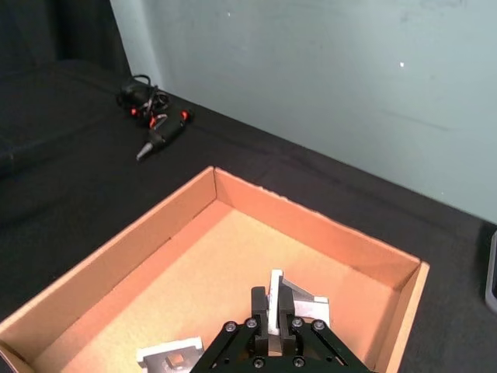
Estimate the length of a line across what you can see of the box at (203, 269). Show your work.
Physical size ≈ 24.6 cm
Opposite edges: (71, 269), (427, 270)
Size in the image = sqrt((427 - 71)^2 + (270 - 269)^2) = 356 px
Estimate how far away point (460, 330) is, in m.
0.220
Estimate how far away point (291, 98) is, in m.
0.710
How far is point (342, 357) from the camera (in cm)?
11.3
